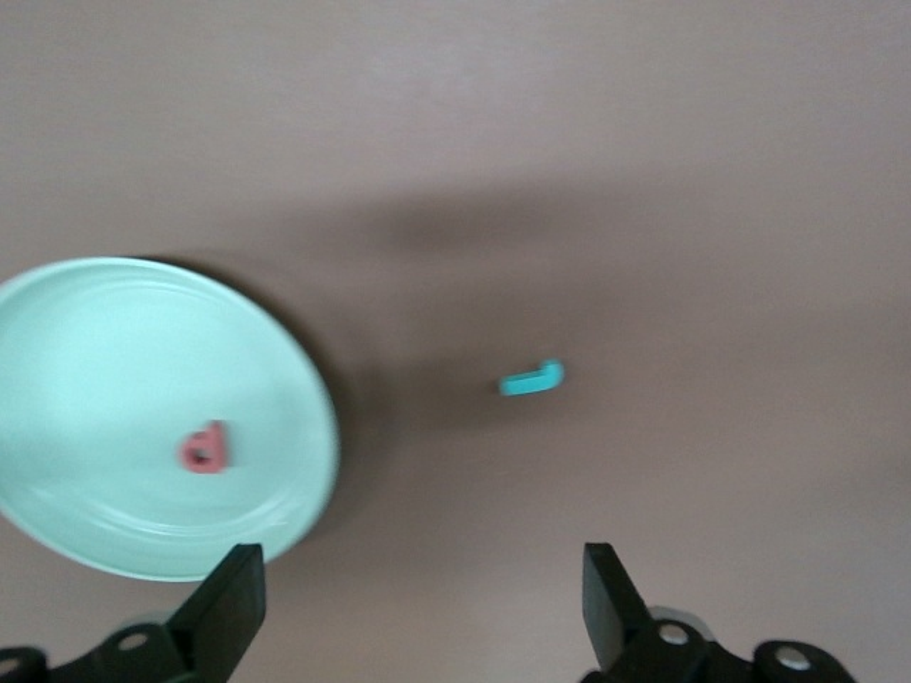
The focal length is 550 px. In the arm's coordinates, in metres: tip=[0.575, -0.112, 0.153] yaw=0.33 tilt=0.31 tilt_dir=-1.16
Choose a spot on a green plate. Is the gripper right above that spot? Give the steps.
Green plate: pixel (86, 327)
Where the gripper would land: (432, 348)
Gap right in the picture: about -0.184 m
Gap up in the picture: about 0.022 m
Picture right, in the arm's axes = (cos(yaw), sin(yaw)) = (cos(0.33), sin(0.33)) = (0.946, 0.324)
Picture up, in the arm's axes = (-sin(yaw), cos(yaw)) = (-0.324, 0.946)
Move = gap right * picture right + gap up * picture up = -0.184 * (0.946, 0.324) + 0.022 * (-0.324, 0.946) = (-0.181, -0.039) m
Goal = tip + move = (0.575, -0.112) + (-0.181, -0.039) = (0.394, -0.151) m
Distance to move = sqrt((-0.181)^2 + (-0.039)^2) = 0.185 m
Lined up (within 0.02 m)? 0.185 >= 0.02, so no
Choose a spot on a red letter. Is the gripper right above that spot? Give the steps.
Red letter: pixel (205, 451)
Where the gripper would land: (432, 348)
Gap right in the picture: about -0.136 m
Gap up in the picture: about -0.058 m
Picture right, in the arm's axes = (cos(yaw), sin(yaw)) = (cos(0.33), sin(0.33)) = (0.946, 0.324)
Picture up, in the arm's axes = (-sin(yaw), cos(yaw)) = (-0.324, 0.946)
Move = gap right * picture right + gap up * picture up = -0.136 * (0.946, 0.324) + (-0.058) * (-0.324, 0.946) = (-0.110, -0.099) m
Goal = tip + move = (0.575, -0.112) + (-0.110, -0.099) = (0.465, -0.211) m
Distance to move = sqrt((-0.110)^2 + (-0.099)^2) = 0.148 m
Lined up (within 0.02 m)? 0.148 >= 0.02, so no
